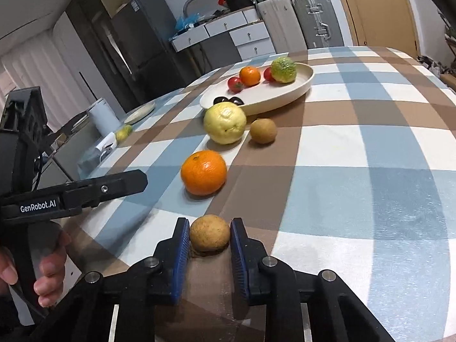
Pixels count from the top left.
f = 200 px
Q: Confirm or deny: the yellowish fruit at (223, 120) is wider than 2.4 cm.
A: Yes
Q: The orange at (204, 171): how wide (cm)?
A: 3.9 cm
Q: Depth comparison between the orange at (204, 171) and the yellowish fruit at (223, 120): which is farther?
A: The yellowish fruit
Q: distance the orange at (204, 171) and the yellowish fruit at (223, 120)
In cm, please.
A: 6.8 cm
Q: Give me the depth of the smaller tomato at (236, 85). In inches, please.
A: 13.2 in
